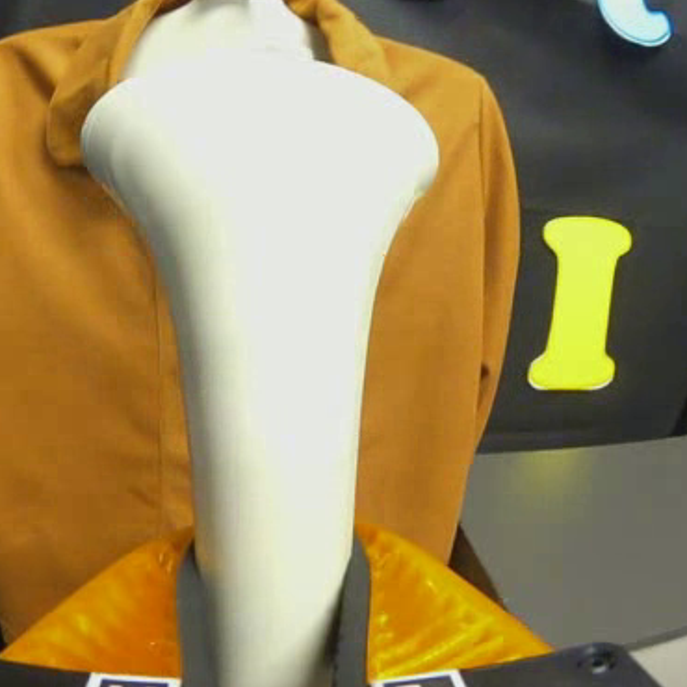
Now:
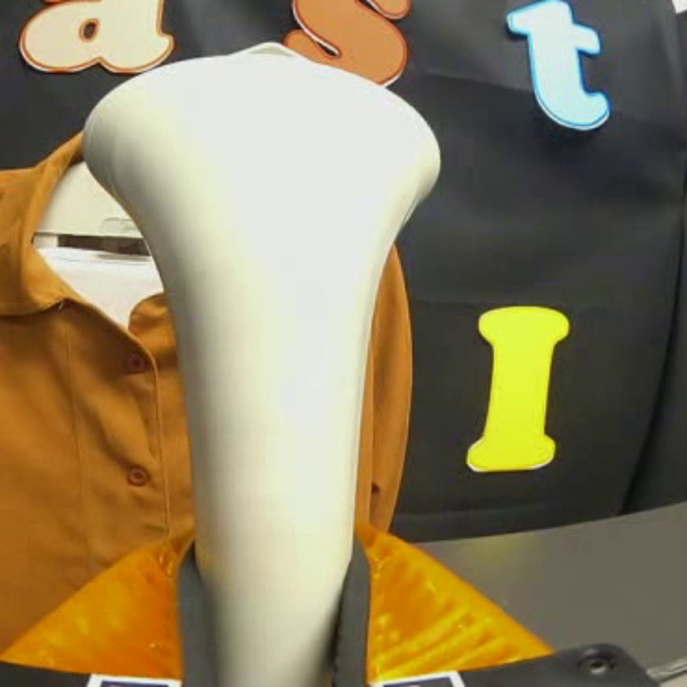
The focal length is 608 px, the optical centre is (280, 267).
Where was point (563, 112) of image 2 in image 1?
[627, 27]
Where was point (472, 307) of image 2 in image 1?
[538, 213]
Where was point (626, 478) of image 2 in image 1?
[681, 399]
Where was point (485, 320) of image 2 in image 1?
[550, 228]
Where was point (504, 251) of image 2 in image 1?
[569, 160]
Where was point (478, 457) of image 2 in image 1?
[539, 374]
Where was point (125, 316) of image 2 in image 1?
hidden
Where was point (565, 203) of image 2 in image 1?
[629, 118]
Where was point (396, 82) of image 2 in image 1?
out of view
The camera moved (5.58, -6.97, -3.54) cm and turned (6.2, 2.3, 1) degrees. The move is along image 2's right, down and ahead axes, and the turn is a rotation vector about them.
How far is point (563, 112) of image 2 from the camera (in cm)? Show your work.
Same point in image 1: (627, 27)
Lens distortion: too large to triangulate
Depth ≈ 91.6 cm
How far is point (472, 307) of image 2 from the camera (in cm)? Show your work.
Same point in image 1: (538, 213)
Lens distortion: too large to triangulate
Depth ≈ 91.1 cm
